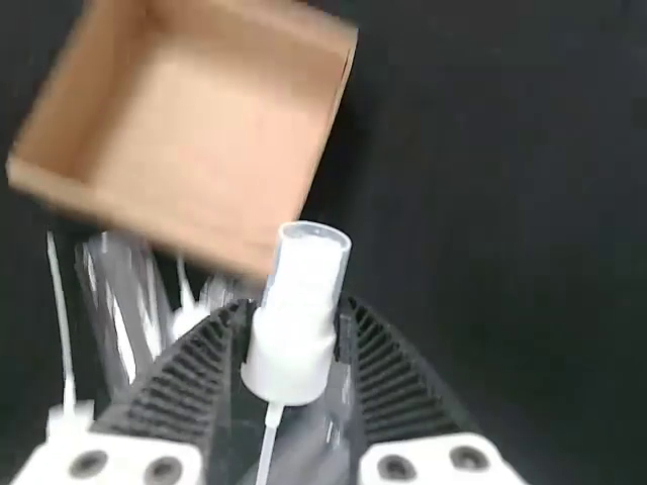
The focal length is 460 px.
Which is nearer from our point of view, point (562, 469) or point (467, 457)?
point (467, 457)

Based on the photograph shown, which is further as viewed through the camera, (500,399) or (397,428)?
(500,399)

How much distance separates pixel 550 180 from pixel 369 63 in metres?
0.155

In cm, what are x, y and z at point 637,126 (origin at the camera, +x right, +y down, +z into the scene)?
(24.1, -8.3, 34.6)

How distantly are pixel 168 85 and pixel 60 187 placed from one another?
116 mm

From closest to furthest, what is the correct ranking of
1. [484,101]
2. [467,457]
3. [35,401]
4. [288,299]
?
[467,457], [288,299], [35,401], [484,101]

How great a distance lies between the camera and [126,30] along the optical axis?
29.9 cm

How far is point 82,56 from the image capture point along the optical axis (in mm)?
275

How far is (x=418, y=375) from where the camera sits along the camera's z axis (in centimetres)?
9.9

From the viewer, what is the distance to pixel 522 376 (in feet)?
0.975

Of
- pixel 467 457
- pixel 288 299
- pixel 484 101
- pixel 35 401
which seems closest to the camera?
pixel 467 457

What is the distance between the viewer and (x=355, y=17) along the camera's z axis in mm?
344

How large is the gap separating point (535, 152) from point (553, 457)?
205mm

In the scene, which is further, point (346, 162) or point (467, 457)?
point (346, 162)

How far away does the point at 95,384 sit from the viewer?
27.3cm

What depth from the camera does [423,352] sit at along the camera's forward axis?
11.63 inches

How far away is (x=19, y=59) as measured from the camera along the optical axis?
1.016ft

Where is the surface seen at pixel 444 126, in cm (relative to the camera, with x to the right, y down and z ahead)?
(9.1, -7.9, 33.1)

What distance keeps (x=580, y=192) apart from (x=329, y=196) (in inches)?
7.15

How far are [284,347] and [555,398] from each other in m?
0.251

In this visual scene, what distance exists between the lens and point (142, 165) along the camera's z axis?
303 mm

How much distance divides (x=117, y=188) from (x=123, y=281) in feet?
0.200

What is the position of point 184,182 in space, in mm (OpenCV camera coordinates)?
(-88, -36, 302)
